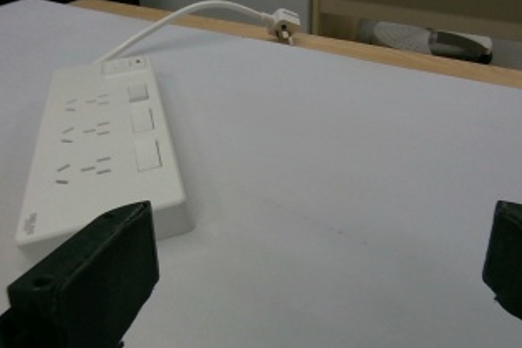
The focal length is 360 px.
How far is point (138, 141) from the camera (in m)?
0.236
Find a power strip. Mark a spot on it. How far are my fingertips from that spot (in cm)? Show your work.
Where the fingertips would meet: pixel (316, 211), depth ≈ 11.2 cm
Power strip: pixel (98, 148), depth ≈ 23.2 cm
Ahead = object depth - fingertip depth = 23.2 - 11.2 = 12.0 cm
Right of the fingertips ≈ -13.1 cm
Down from the fingertips ≈ -3.4 cm
Total distance = √(ahead² + right² + down²) = √(12.0² + (-13.1)² + (-3.4)²) = 18.1 cm
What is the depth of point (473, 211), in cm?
21.8
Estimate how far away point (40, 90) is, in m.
0.343
